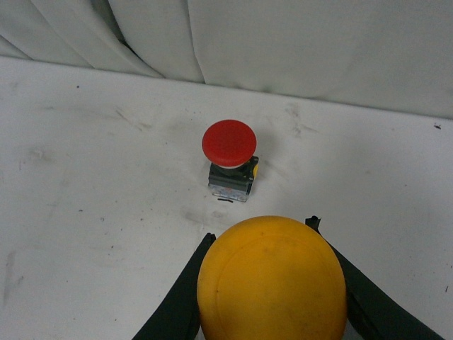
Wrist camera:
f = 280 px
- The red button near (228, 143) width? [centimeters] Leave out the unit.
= 3.8
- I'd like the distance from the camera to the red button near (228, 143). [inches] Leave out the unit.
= 7.8
